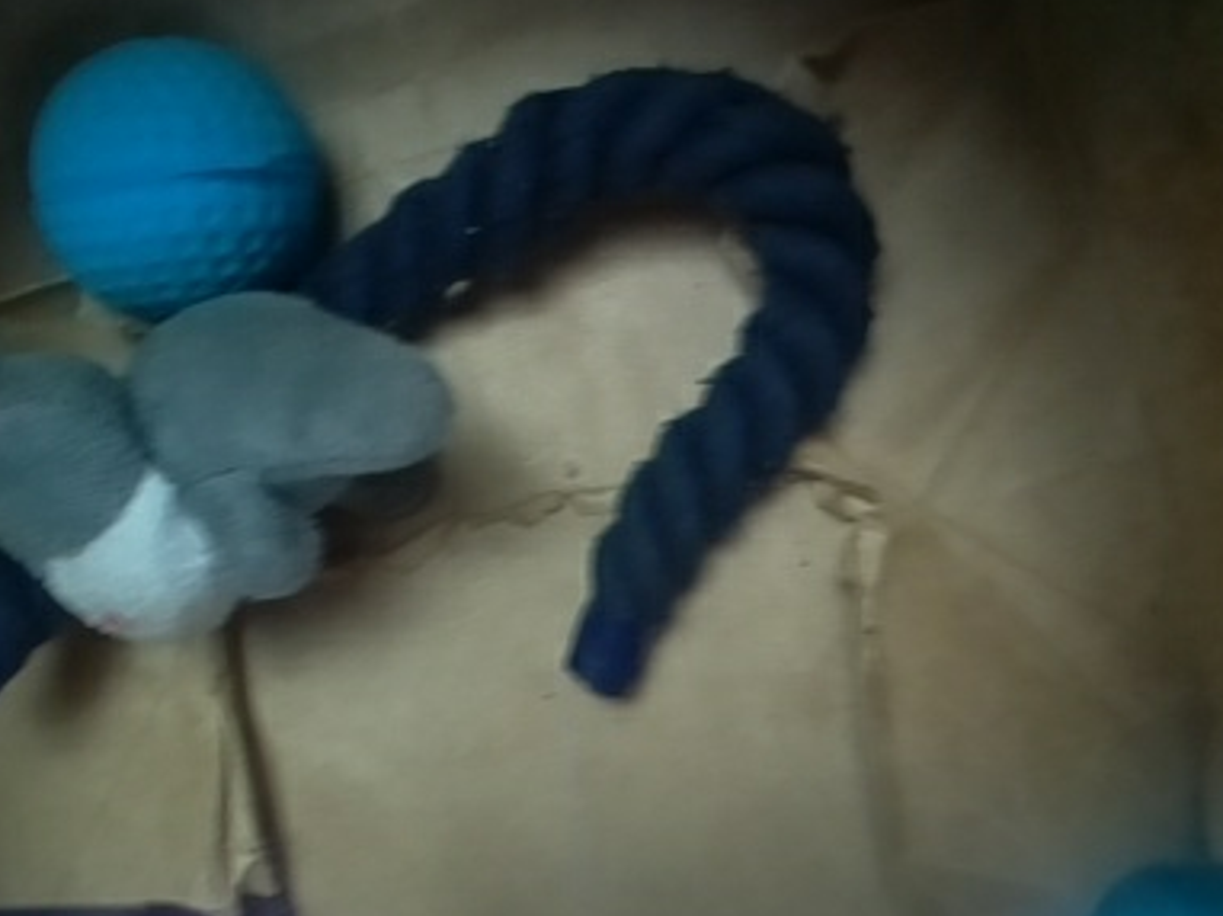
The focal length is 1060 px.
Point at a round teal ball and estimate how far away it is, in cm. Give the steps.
Position in the image: (177, 168)
Edge pixels: (32, 211), (313, 134)
Apparent span = √((313 − 32)² + (211 − 134)²) = 291 px
Physical span ≈ 4.1 cm
Depth = focal length × physical span / apparent span = 1060 × 4.1 / 291 = 14.9 cm
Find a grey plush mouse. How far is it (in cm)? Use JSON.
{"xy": [161, 449], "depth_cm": 12.8}
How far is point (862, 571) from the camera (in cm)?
17.2
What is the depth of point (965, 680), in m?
0.172
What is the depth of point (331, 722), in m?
0.181
